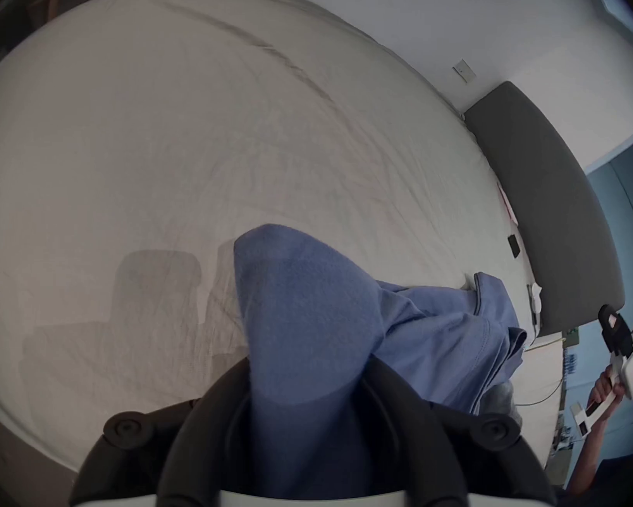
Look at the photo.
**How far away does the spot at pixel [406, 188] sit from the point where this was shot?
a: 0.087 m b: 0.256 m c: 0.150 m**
b

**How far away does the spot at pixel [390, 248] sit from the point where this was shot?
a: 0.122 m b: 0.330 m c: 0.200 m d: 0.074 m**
c

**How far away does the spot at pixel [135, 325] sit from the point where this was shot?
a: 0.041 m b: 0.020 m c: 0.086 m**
c

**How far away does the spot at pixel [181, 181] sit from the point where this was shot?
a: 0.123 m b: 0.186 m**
a

